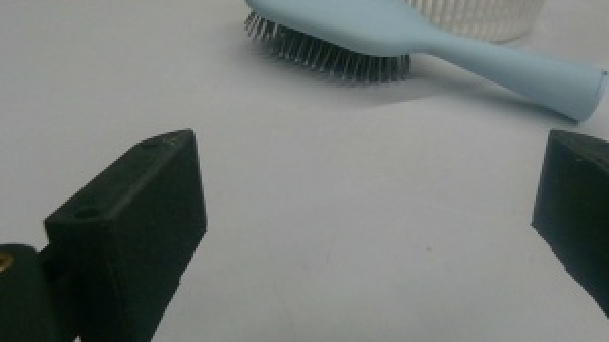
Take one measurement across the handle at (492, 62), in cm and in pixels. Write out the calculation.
True size ~ 10.1 cm
Endpoints: (427, 41), (599, 98)
Size in the image = sqrt((599 - 427)**2 + (98 - 41)**2) = 181 px
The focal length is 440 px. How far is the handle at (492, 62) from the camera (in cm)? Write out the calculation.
Distance = focal length * true size / size in the image = 440 * 10.1 / 181 = 24.6 cm
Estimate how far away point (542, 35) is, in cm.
35.1
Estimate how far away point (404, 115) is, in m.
0.256
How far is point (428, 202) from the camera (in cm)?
20.6
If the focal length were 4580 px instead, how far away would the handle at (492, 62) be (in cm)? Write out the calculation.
Distance = focal length * true size / size in the image = 4580 * 10.1 / 181 = 255.6 cm
